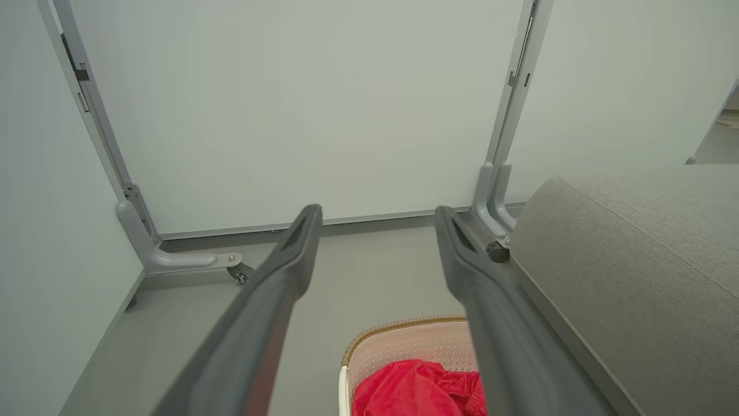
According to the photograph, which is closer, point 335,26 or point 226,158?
point 335,26

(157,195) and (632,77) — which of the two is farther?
(632,77)

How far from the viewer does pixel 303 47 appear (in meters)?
0.601

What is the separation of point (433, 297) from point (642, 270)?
0.413 m

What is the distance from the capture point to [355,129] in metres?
0.719

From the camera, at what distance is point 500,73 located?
0.734m

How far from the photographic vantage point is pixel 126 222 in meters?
0.562

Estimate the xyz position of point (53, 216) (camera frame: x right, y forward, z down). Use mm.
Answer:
(-475, 400, 25)

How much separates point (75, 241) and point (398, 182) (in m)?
0.696

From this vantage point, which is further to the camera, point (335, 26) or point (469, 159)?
point (469, 159)

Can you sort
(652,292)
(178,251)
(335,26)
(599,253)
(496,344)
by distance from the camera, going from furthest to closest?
(178,251) > (335,26) > (599,253) > (652,292) > (496,344)

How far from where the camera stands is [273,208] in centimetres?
78.1

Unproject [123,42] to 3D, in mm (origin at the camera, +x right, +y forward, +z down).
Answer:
(-475, 520, -304)

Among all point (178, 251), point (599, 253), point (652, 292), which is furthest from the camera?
point (178, 251)

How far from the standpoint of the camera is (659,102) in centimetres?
89.3

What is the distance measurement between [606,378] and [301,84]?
80.9cm

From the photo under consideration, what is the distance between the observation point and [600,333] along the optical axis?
0.454m

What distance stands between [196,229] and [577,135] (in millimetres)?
1175

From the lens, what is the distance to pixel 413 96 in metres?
0.711

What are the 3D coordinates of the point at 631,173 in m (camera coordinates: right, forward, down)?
(0.522, 0.545, -0.052)

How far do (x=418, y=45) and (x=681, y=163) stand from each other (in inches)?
48.58

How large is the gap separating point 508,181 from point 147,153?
100.9 centimetres

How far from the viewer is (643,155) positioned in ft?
3.283
